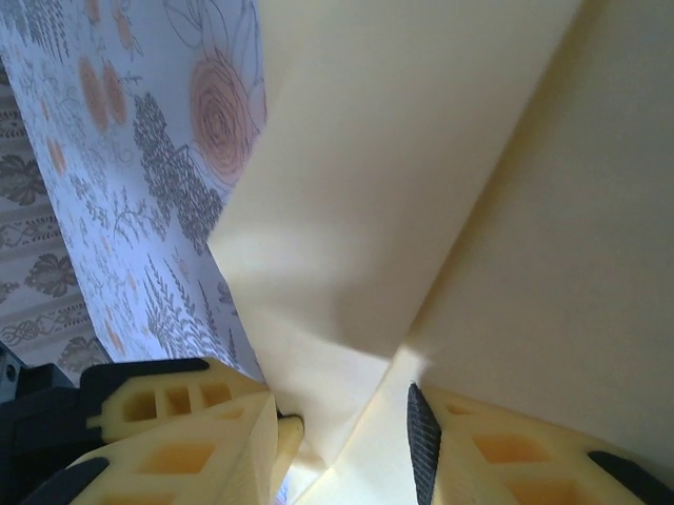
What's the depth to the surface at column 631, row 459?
It's 6.4 cm away.
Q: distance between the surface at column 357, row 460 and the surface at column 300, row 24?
Roughly 12.2 cm in a straight line.
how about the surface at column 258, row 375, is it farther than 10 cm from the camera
Yep
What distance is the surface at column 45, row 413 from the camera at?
I'd say 11.7 cm.
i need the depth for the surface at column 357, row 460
12.8 cm, roughly.
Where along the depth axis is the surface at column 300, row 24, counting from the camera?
Somewhere near 8.9 cm.
